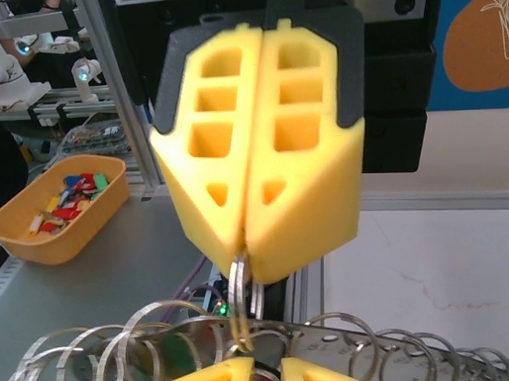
Operator: Let's figure out how wide the orange bin at (8, 227) is. (in cm) A rough figure will do.
Robot: 25
Operator: What's the distance to the orange bin at (8, 227) from the camera position in cm? A rough figure will do.
Robot: 67
